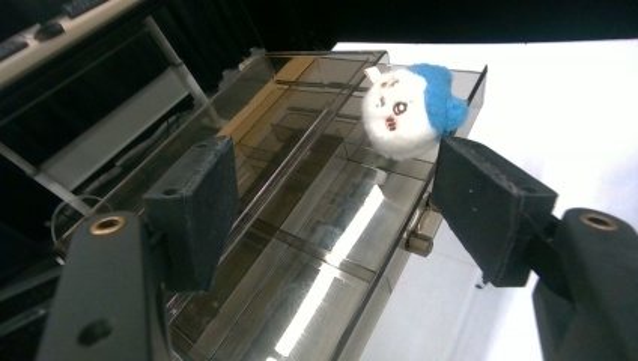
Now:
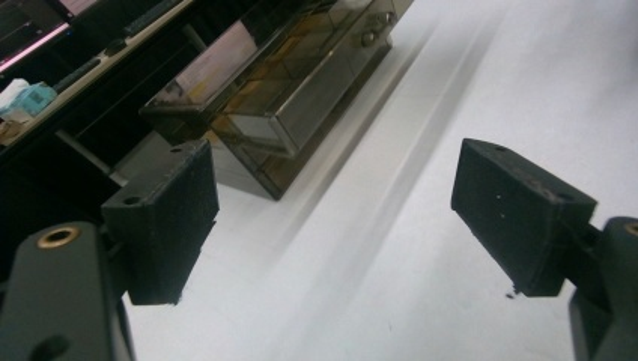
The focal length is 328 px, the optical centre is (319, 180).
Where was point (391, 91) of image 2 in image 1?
hidden
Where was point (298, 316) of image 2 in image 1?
out of view
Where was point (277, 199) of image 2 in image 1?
out of view
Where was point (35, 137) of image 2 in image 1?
out of view
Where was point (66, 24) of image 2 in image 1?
out of view
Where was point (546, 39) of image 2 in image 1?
[610, 213]
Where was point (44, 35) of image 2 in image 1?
out of view
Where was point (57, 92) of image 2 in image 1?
out of view
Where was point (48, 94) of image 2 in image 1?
out of view
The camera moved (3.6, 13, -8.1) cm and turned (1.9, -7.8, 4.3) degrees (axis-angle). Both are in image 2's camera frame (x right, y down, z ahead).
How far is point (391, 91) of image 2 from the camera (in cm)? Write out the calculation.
In image 1: hidden, so can't triangulate
Depth ≈ 32.3 cm
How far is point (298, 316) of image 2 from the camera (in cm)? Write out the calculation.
In image 1: out of view, so can't triangulate
Depth ≈ 20.7 cm
